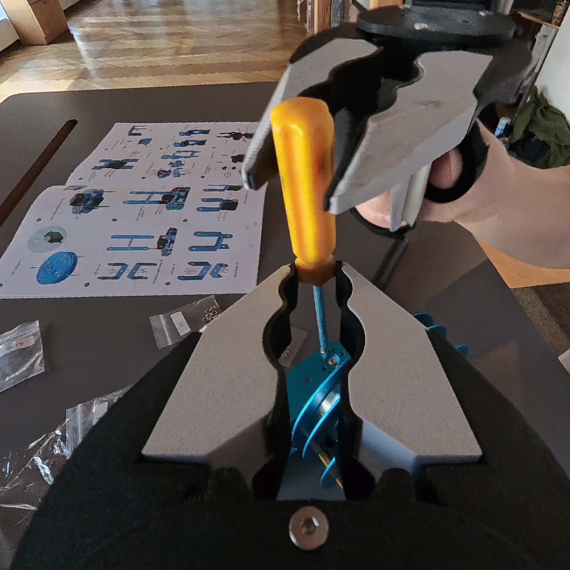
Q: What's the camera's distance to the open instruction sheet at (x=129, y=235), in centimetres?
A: 41.9cm
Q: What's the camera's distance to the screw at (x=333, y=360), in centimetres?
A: 20.0cm
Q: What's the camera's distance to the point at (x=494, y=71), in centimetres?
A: 11.5cm
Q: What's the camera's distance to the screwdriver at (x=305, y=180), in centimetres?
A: 9.7cm
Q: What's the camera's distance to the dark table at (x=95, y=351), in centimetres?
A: 31.9cm
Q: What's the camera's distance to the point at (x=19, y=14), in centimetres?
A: 500.3cm
